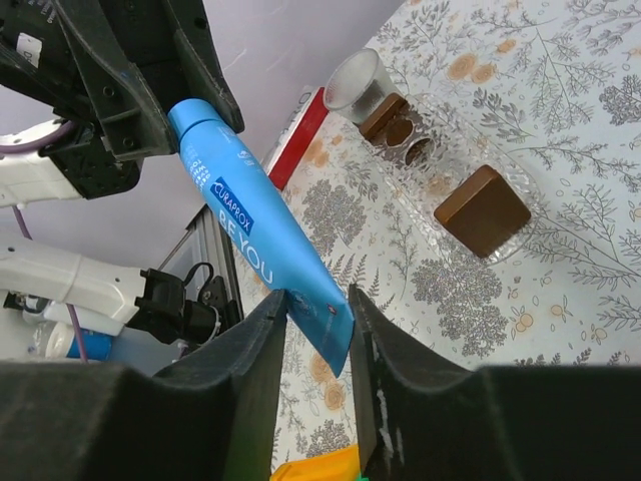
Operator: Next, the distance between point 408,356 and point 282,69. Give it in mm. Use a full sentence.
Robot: The vector from point 408,356 to point 282,69 has a length of 736 millimetres.
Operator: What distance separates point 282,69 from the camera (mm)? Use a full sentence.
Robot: Point 282,69 is at a depth of 726 millimetres.
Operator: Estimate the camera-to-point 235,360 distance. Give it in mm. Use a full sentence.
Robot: In camera coordinates, point 235,360 has a depth of 81 millimetres.
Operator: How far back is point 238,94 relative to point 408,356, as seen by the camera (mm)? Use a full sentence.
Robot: Taking point 408,356 as the reference, point 238,94 is farther away by 647 millimetres.
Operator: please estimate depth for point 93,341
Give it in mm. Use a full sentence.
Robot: Measured from the camera, point 93,341 is 907 millimetres away.
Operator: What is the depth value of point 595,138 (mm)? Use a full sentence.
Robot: Point 595,138 is at a depth of 347 millimetres.
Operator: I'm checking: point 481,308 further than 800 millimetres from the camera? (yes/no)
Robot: No.
